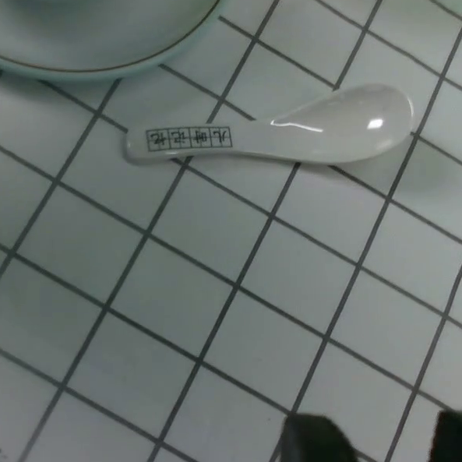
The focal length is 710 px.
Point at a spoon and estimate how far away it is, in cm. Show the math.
Location: (344, 127)
Opposite edges: (162, 159), (412, 113)
Apparent span = √((412 - 162)² + (159 - 113)²) = 254 px
Actual span ≈ 11.8 cm
Distance from the camera = focal length × actual span / apparent span = 710 × 11.8 / 254 = 33.0 cm
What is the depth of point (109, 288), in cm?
31.6
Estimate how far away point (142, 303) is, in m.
0.317
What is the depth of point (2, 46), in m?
0.320
